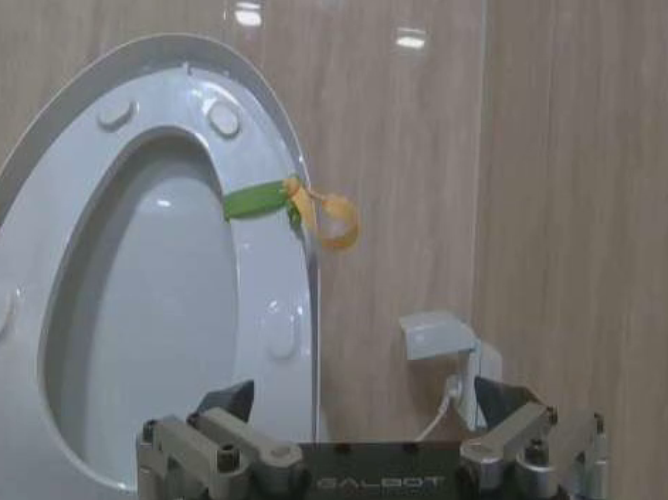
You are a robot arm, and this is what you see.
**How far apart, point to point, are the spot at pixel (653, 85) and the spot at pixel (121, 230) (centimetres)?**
I'd say 58.8 cm.

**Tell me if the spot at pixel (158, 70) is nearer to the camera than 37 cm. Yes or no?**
no

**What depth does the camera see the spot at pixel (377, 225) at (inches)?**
Close to 33.5 in.

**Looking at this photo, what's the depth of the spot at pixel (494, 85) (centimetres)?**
It's 81.1 cm away.

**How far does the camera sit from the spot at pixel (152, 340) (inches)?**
The spot at pixel (152, 340) sits about 21.7 in away.

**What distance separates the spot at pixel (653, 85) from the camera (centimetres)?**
Roughly 42.3 cm from the viewpoint.

